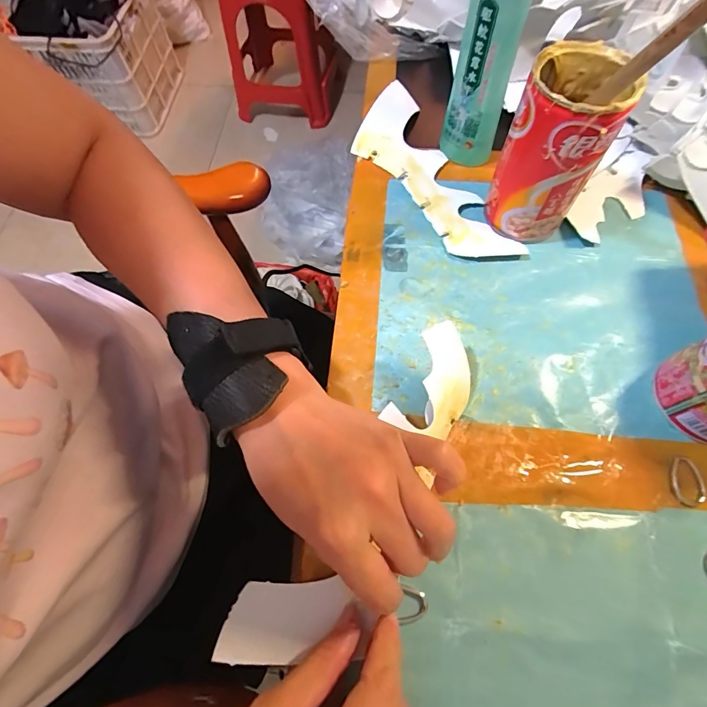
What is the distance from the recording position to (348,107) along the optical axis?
137.8cm

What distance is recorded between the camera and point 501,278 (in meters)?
0.32

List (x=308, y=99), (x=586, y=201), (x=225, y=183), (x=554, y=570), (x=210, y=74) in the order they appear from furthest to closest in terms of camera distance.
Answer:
1. (x=210, y=74)
2. (x=308, y=99)
3. (x=225, y=183)
4. (x=586, y=201)
5. (x=554, y=570)

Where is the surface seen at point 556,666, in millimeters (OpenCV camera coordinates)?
(109, 167, 217)

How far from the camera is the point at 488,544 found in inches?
9.60

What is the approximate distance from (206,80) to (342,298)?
156.1 centimetres

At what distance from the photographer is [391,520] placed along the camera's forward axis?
18.9 centimetres

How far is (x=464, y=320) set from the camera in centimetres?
30.2

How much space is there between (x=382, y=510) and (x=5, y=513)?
0.16 metres

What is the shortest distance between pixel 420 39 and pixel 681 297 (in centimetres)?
36.3

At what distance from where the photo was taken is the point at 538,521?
24.7 cm

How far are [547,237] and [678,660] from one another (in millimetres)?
281

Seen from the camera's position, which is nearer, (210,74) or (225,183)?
(225,183)

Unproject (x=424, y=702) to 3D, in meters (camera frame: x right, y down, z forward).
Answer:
(0.038, 0.184, 0.217)

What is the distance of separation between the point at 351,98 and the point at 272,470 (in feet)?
5.06

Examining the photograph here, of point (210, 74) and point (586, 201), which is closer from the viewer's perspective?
point (586, 201)

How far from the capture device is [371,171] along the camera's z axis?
0.37m

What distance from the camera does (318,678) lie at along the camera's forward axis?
0.649 feet

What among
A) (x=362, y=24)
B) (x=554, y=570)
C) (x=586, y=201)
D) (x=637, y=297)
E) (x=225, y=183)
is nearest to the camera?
(x=554, y=570)

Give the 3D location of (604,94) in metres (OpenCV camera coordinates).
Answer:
(0.134, -0.138, 0.205)

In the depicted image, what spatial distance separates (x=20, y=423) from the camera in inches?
6.83

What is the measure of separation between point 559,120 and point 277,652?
0.34 m

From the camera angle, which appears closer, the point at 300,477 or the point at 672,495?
the point at 300,477
